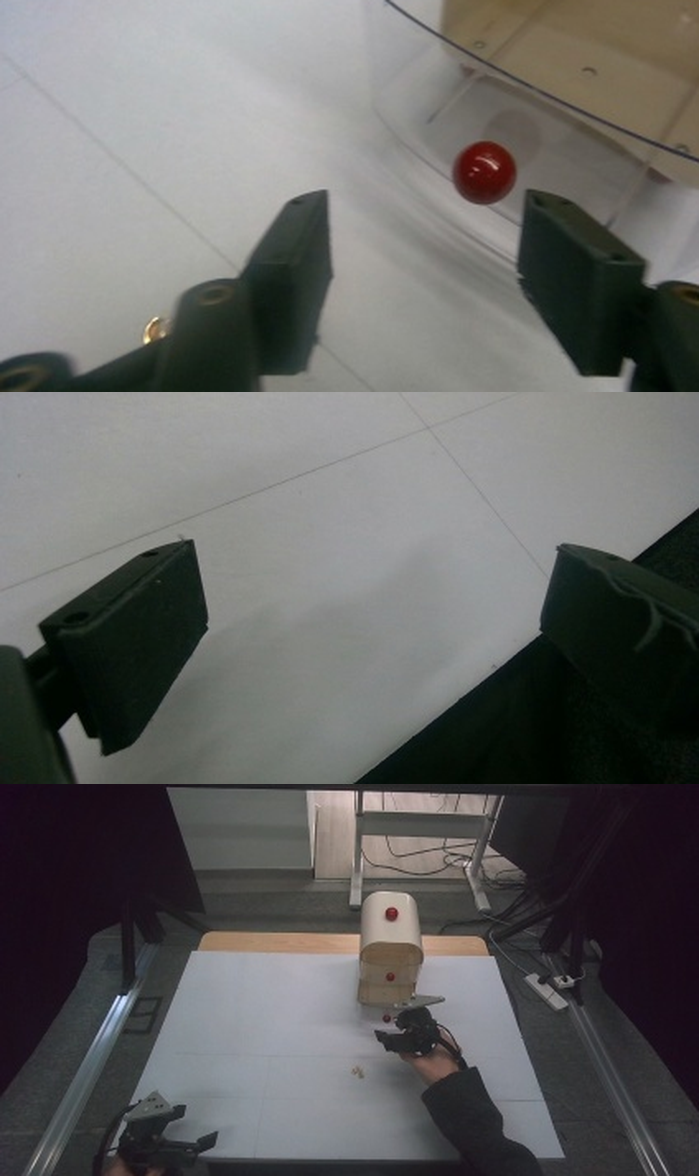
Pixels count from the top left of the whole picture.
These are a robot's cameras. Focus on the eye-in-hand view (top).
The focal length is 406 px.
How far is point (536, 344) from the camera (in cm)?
14.0
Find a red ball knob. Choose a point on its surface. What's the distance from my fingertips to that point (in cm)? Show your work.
Where the fingertips would meet: at (421, 221), depth ≈ 11.2 cm
Red ball knob: at (484, 171), depth ≈ 9.2 cm
Forward = object depth − fingertip depth = 9.2 − 11.2 = -2.0 cm
Right of the fingertips ≈ 1.3 cm
Down from the fingertips ≈ -1.3 cm
Distance = √(forward² + right² + down²) = √((-2.0)² + 1.3² + (-1.3)²) = 2.7 cm
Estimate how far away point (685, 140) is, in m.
0.153
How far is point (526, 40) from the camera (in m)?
0.183
